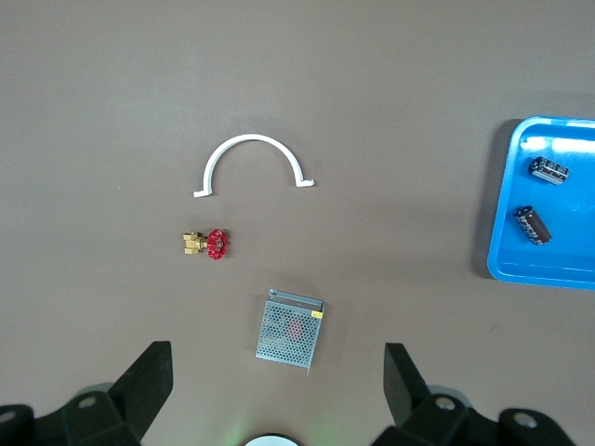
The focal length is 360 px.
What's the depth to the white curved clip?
58.2 cm.
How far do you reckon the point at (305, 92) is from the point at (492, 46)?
29.4 cm.
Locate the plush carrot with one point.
No plush carrot visible.
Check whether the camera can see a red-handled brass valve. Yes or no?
Yes.
